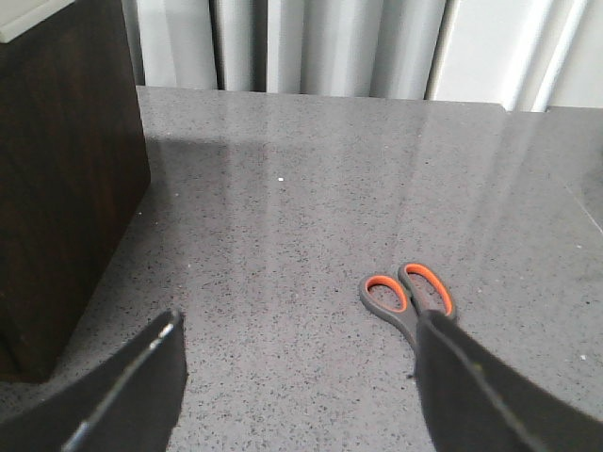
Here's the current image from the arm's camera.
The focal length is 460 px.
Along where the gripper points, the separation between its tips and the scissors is 22 cm.
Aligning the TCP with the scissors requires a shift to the right.
